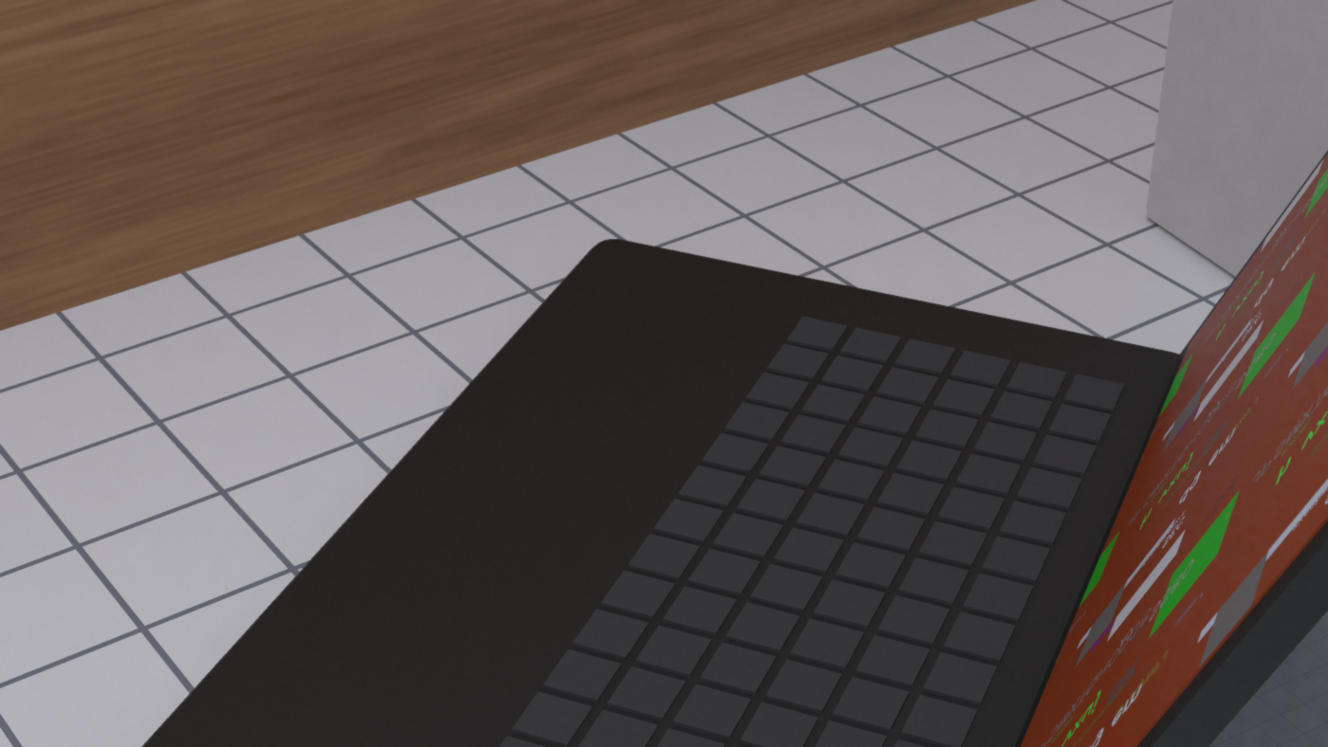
Which is nearer in depth, the spot at pixel (x=161, y=6) or the laptop at (x=820, y=527)?
(A) the laptop at (x=820, y=527)
(B) the spot at pixel (x=161, y=6)
A
Answer this for the image: the spot at pixel (x=525, y=567) closer to the camera than the spot at pixel (x=536, y=159)?
(A) No
(B) Yes
B
How far away does the spot at pixel (x=1194, y=27) sit from the point where this was shot?
(A) 51.5 in
(B) 31.0 in
B
Which object, the spot at pixel (x=956, y=520) or the spot at pixel (x=1152, y=100), has more distance to the camera?
(A) the spot at pixel (x=956, y=520)
(B) the spot at pixel (x=1152, y=100)
B
Please tell me the depth of the spot at pixel (x=670, y=454) as seen from the camera.
(A) 2.8 in
(B) 12.8 in
(C) 6.0 in
(D) 27.2 in
D
